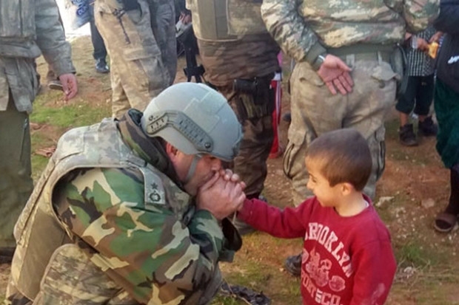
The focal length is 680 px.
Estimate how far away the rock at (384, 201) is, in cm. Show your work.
Endpoints: (376, 206), (393, 196)
Actual size ≈ 15.0 cm
Size in pixels = sqrt((393 - 376)^2 + (206 - 196)^2) = 20 px
Distance from the camera = focal length * actual size / size in pixels = 680 * 15.0 / 20 = 510.0 cm
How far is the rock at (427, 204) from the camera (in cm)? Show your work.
Endpoints: (421, 203), (435, 203)
Actual size ≈ 10.8 cm
Size in pixels = 435 - 421 = 14 px
Distance from the camera = focal length * actual size / size in pixels = 680 * 10.8 / 14 = 524.6 cm
